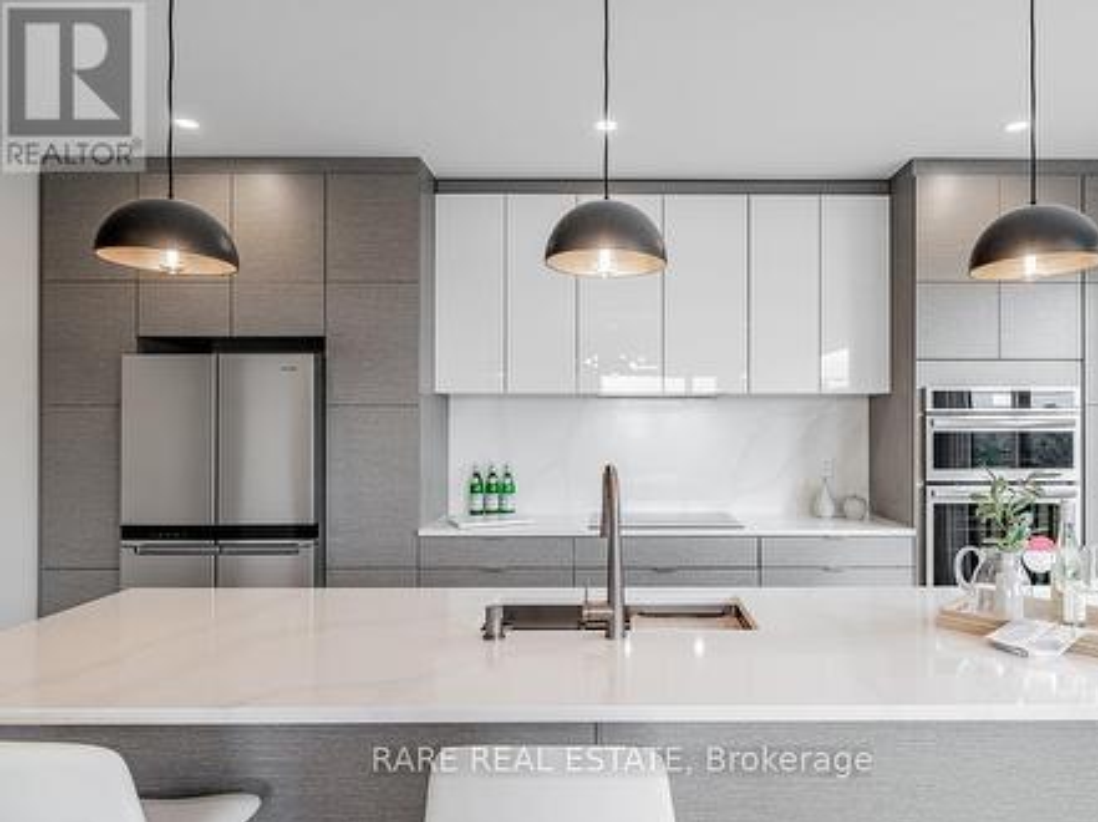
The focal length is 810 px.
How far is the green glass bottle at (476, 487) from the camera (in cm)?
414.5
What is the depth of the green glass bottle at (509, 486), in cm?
420.3
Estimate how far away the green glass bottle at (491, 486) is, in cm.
417.6
